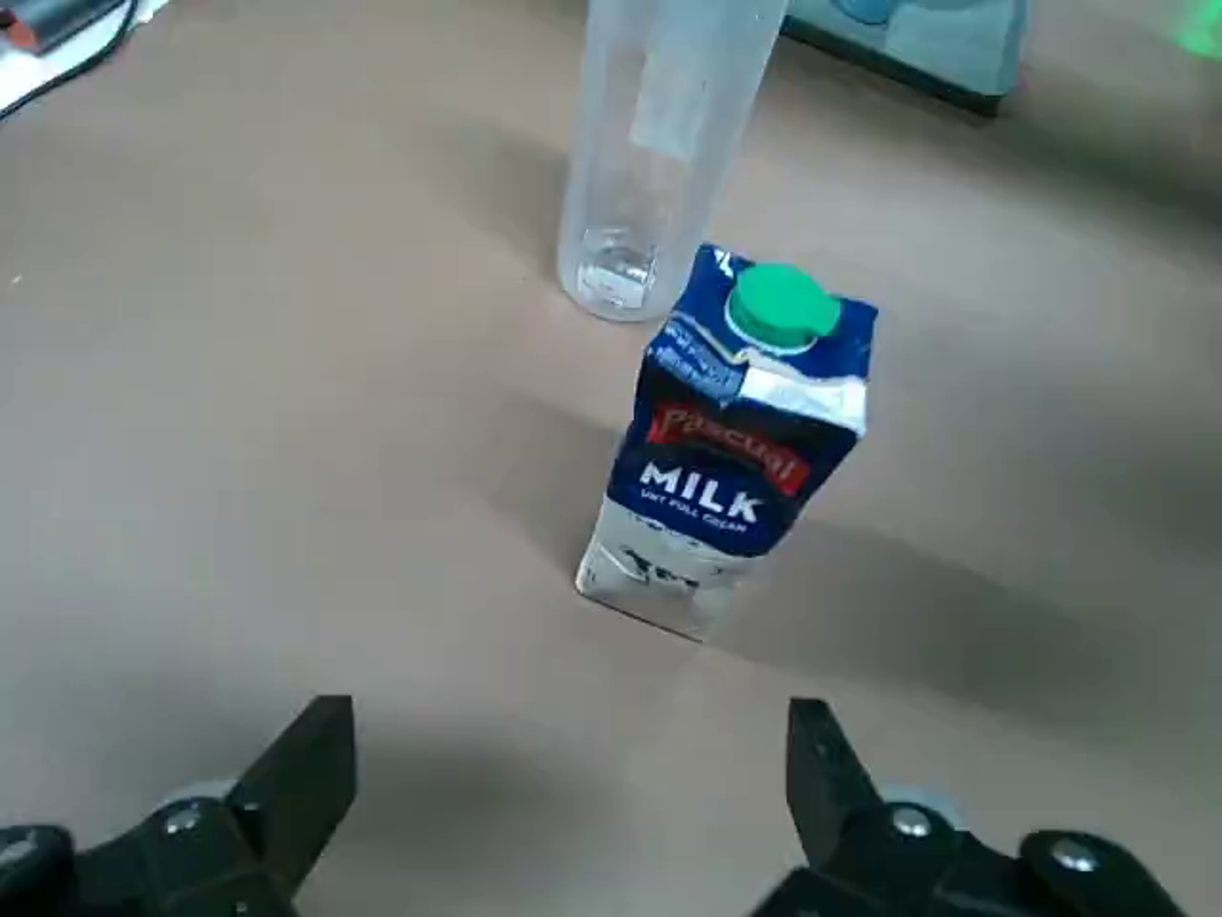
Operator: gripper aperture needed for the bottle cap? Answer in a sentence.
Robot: Side to side, the width of the bottle cap is about 3.3 cm.
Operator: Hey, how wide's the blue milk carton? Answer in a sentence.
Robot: The blue milk carton has a width of 6.5 cm.
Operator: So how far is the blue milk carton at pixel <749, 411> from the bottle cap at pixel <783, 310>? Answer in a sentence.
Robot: Measured point to point, the blue milk carton at pixel <749, 411> and the bottle cap at pixel <783, 310> are 4.0 cm apart.
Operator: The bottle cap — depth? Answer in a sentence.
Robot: In this image, the depth of the bottle cap is roughly 23.9 cm.
